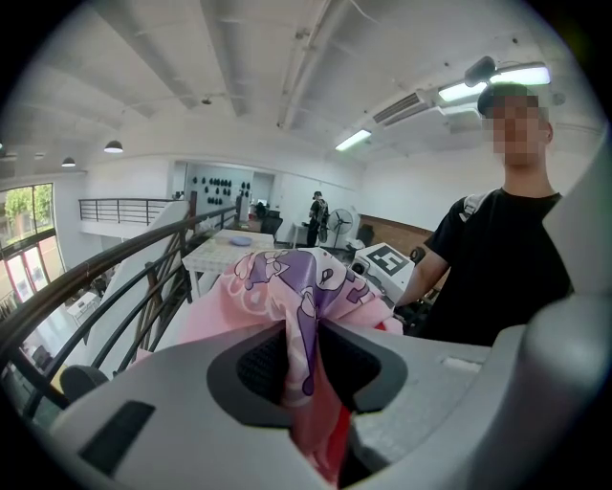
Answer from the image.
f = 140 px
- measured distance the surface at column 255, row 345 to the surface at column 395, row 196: 4209 millimeters
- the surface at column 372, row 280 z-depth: 202 millimeters
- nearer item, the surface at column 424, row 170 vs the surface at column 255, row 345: the surface at column 255, row 345
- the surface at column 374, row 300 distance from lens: 117 millimeters
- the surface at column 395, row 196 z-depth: 3273 millimeters
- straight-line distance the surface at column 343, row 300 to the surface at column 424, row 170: 3985 millimeters
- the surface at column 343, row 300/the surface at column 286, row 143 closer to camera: the surface at column 343, row 300
